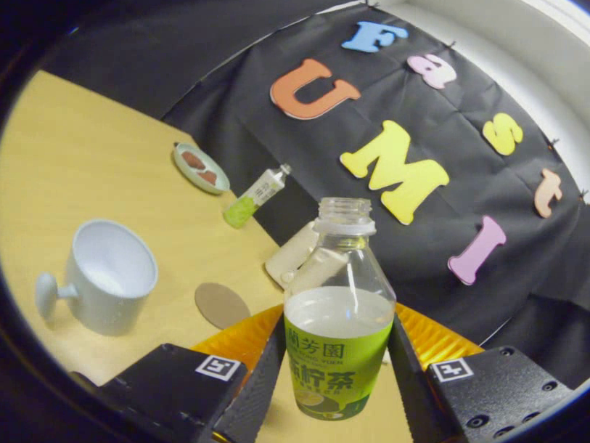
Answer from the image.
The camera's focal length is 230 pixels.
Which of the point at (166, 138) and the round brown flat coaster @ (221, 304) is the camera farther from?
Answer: point at (166, 138)
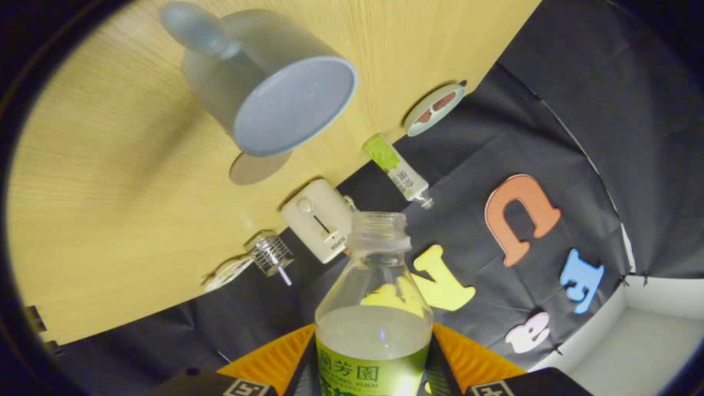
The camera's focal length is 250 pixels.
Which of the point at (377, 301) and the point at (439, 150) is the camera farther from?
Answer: point at (439, 150)
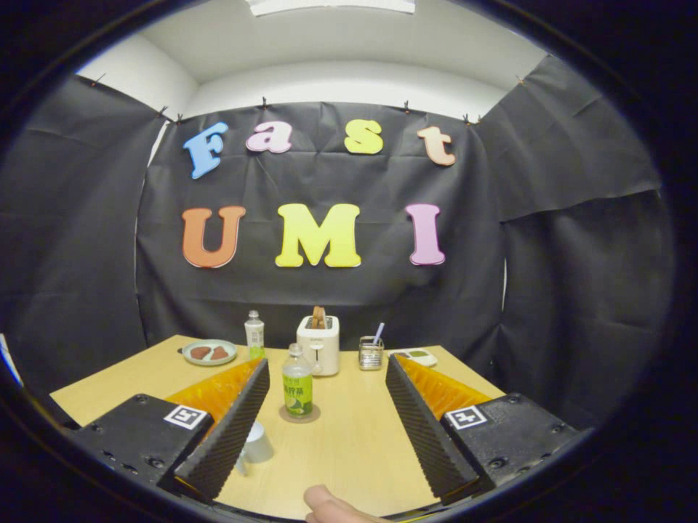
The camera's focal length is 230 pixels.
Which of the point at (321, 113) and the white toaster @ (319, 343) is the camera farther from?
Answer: point at (321, 113)
